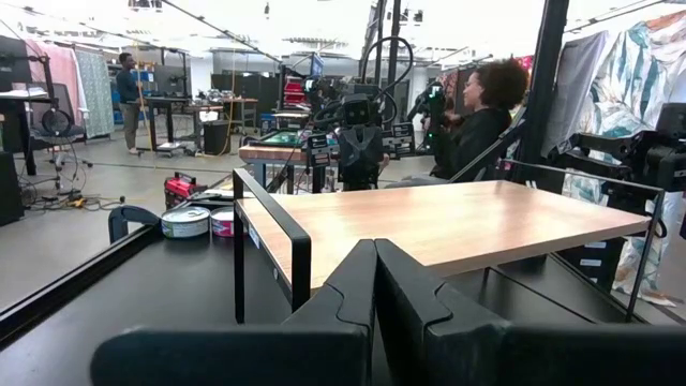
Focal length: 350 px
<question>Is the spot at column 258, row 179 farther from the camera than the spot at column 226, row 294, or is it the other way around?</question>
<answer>the spot at column 258, row 179</answer>
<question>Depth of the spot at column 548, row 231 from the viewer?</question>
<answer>about 32 centimetres</answer>
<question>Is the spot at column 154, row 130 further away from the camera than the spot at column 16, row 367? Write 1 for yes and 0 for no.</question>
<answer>1</answer>
